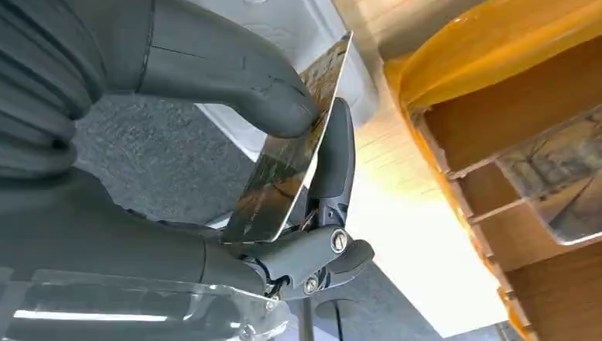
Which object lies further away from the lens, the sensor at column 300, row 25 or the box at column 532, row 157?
sensor
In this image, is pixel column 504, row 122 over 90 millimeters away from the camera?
Yep
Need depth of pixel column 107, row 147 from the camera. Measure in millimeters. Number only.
1143
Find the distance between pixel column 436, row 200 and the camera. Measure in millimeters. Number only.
291
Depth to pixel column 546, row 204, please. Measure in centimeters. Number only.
11.2
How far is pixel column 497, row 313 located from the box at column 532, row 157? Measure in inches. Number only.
16.8
